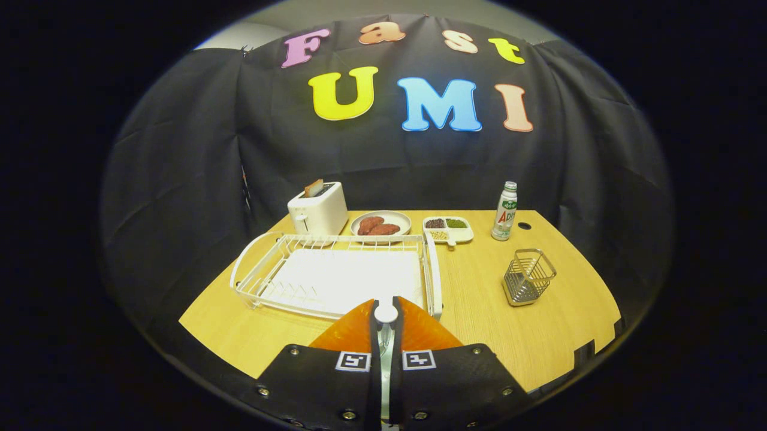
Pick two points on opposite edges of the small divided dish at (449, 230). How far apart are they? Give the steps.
Actual size ≈ 15.2 cm
Edges: (423, 231), (472, 231)
Apparent size = 472 − 423 = 49 px
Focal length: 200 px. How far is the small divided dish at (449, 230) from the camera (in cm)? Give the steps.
Depth = focal length × actual size ÷ apparent size = 200 × 15.2 ÷ 49 = 62.0 cm
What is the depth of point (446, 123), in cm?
70.8
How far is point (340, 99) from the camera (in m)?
0.685
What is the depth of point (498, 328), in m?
0.258
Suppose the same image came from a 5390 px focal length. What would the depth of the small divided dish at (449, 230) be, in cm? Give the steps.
Depth = focal length × actual size ÷ apparent size = 5390 × 15.2 ÷ 49 = 1672.0 cm
